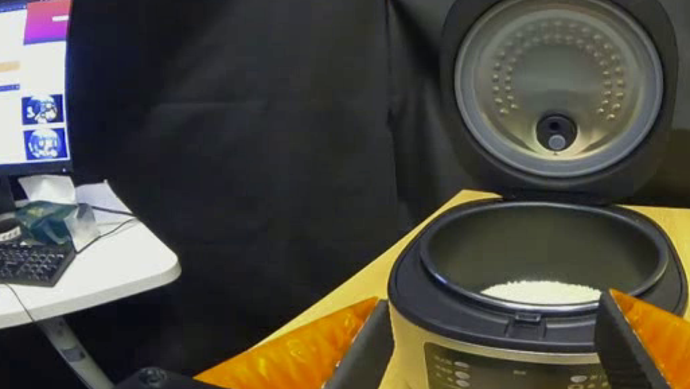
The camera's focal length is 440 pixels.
(1) What's the distance from my viewpoint to the spot at pixel (198,257)?
A. 0.376 metres
B. 0.926 metres
C. 1.453 metres
D. 0.590 metres
Solution: B
(2) I'd like the distance from the camera to the spot at pixel (168,109).
A. 5.300 metres
B. 0.806 metres
C. 2.828 metres
D. 1.510 metres
Solution: B
(3) How far does the spot at pixel (168,109) sit from the spot at pixel (198,257)?
A. 0.358 metres
B. 0.173 metres
Solution: A
(4) So how far is the spot at pixel (534,111) from the spot at pixel (218,23)?
A. 0.687 metres
B. 1.021 metres
Solution: A
(5) How far does the spot at pixel (463,211) sit from the spot at pixel (597,93)?
A. 0.312 metres
B. 0.167 metres
Solution: B
(6) Which lies at a shorter distance from the camera: the spot at pixel (218,23) or the spot at pixel (534,111)?
A. the spot at pixel (534,111)
B. the spot at pixel (218,23)
Solution: A
(7) How far away does the spot at pixel (463,211) sit from the point where this was shot?
A. 0.356 metres
B. 0.779 metres
Solution: A
(8) Given the spot at pixel (180,73) and the spot at pixel (597,93), return the one farther from the camera.
A. the spot at pixel (597,93)
B. the spot at pixel (180,73)
Solution: B
